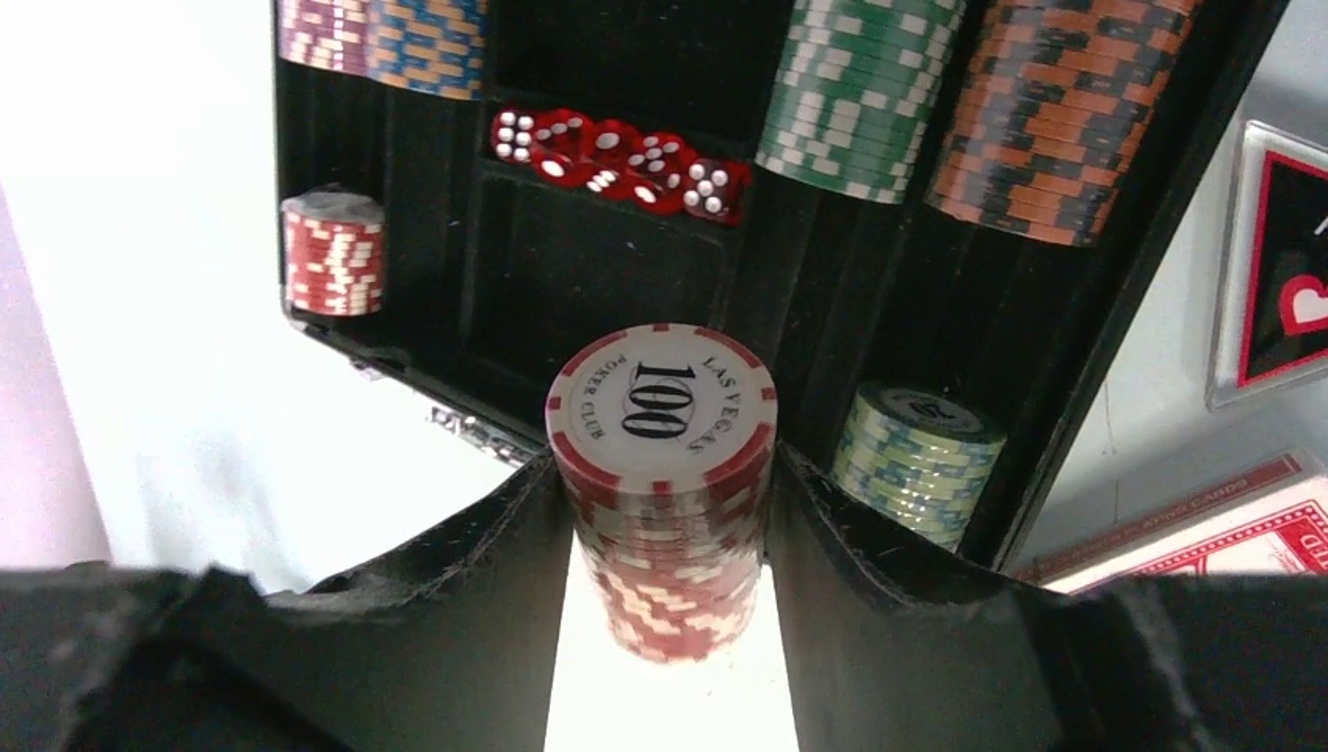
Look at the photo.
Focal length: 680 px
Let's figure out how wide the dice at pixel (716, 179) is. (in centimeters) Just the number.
1.8
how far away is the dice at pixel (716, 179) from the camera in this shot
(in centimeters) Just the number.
19.3
